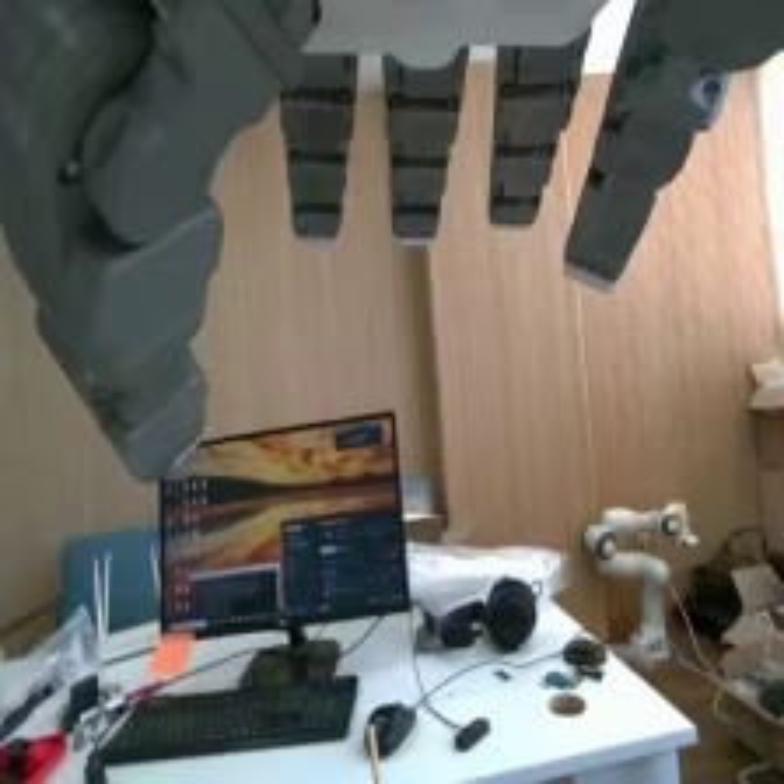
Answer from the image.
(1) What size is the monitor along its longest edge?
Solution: 20.2 in
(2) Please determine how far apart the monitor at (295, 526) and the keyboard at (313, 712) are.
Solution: 11.2 in
